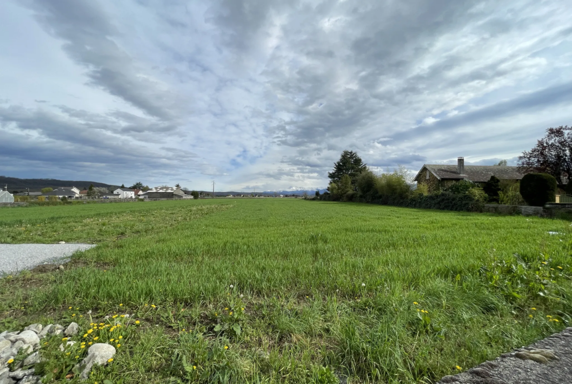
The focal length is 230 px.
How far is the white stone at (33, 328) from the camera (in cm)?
246.7
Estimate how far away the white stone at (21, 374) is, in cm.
187.4
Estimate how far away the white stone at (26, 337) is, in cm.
225.4
